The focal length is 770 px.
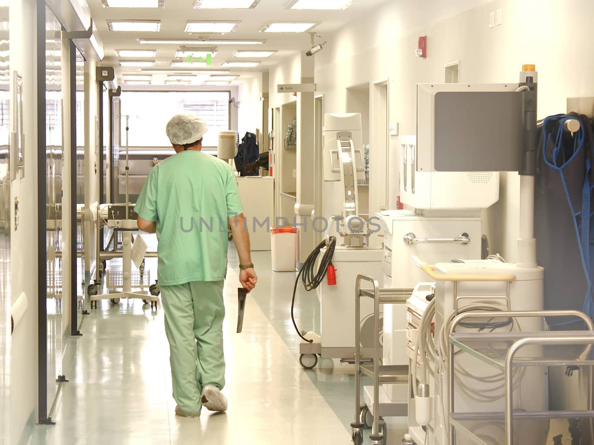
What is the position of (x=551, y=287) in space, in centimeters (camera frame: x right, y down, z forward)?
(115, 29, 350)

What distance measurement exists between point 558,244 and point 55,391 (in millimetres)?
3107

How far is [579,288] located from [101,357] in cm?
363

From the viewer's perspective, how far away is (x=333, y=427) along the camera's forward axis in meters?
4.27

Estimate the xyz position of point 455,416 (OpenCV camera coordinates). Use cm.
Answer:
(54, 67, 265)

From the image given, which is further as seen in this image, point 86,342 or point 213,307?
point 86,342

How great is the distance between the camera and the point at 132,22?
832 centimetres

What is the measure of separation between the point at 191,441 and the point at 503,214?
2.30 metres

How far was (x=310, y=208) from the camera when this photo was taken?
10.5m

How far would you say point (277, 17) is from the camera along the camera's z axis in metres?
8.19

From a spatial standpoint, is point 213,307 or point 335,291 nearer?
point 213,307

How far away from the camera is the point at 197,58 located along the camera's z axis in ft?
39.1

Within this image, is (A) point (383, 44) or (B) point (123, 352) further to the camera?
(A) point (383, 44)

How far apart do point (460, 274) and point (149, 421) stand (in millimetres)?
2208

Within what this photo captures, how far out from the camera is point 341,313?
5.28 metres

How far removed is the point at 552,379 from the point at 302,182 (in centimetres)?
702

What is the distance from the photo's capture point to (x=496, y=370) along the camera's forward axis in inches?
115

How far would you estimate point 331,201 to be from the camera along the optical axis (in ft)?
29.0

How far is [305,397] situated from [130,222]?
140 inches

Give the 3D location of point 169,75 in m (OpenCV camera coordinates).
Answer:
(-2.64, -3.05, 15.89)

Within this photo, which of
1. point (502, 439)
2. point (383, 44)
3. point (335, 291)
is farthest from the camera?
point (383, 44)

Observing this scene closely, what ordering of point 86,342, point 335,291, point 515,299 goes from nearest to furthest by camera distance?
point 515,299 < point 335,291 < point 86,342

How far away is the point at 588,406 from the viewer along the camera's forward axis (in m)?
2.67
